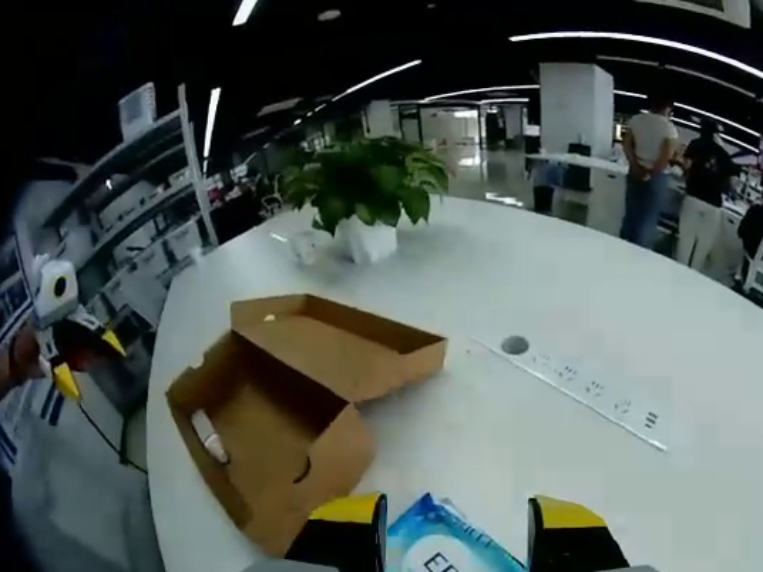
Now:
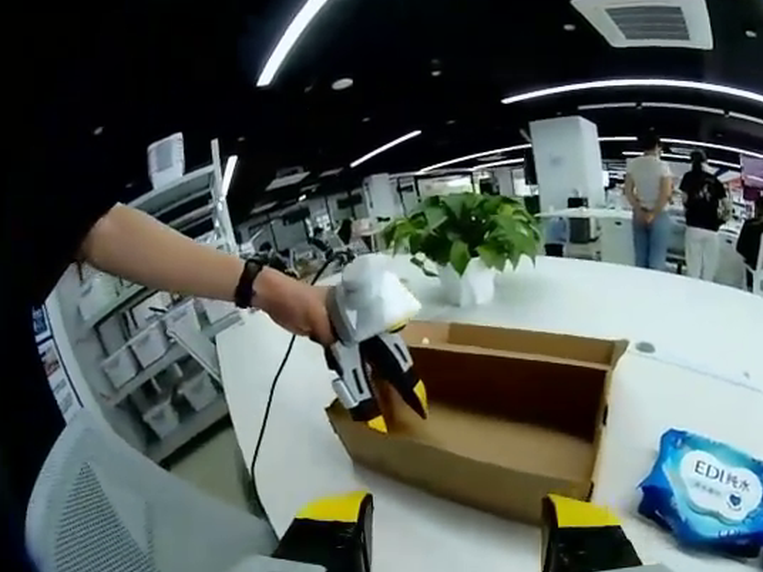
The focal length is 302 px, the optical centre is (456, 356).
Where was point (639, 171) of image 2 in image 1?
[642, 128]
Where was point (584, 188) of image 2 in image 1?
[589, 137]
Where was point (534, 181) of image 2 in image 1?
[537, 122]
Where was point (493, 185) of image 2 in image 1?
[499, 120]
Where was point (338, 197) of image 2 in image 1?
[335, 121]
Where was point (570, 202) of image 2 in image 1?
[570, 148]
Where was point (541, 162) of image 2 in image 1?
[547, 105]
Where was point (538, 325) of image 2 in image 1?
[412, 296]
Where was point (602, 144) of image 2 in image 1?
[617, 97]
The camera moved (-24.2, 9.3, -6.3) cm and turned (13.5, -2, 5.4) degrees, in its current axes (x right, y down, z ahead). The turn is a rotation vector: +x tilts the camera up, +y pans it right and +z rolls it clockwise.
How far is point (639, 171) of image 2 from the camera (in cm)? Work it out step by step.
Same point in image 1: (642, 128)
Lens distortion: too large to triangulate
Estimated depth ≈ 185.1 cm
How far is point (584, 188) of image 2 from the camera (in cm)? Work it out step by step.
Same point in image 1: (589, 137)
Lens distortion: too large to triangulate
Estimated depth ≈ 439.6 cm
